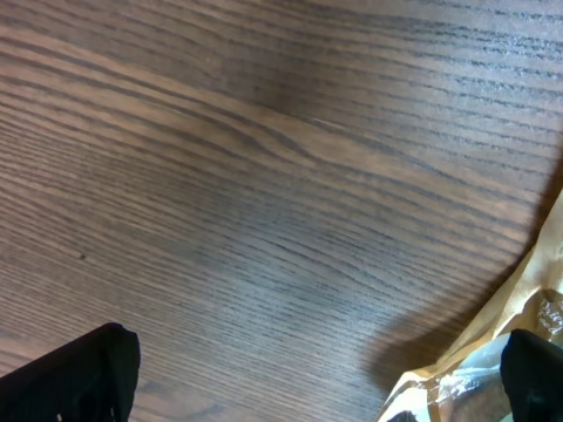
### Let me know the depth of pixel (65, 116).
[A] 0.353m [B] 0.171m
[B] 0.171m

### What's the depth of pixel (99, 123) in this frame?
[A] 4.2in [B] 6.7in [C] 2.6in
[B] 6.7in

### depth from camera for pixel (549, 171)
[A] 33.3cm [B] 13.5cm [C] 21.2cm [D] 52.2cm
[B] 13.5cm

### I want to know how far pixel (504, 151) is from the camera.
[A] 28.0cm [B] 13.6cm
[B] 13.6cm

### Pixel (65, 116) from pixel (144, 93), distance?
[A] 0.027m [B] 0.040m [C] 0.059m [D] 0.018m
[B] 0.040m

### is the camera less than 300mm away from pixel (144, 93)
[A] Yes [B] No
[A] Yes

